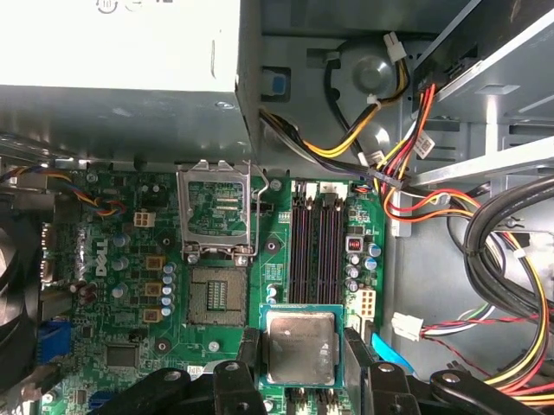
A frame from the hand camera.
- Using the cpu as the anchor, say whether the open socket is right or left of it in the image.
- Left.
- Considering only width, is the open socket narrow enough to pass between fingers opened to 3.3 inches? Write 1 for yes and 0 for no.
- 1
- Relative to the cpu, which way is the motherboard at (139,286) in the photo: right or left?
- Left.
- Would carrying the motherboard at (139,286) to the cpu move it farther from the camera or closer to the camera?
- Closer.
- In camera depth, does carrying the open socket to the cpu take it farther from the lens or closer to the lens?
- Closer.
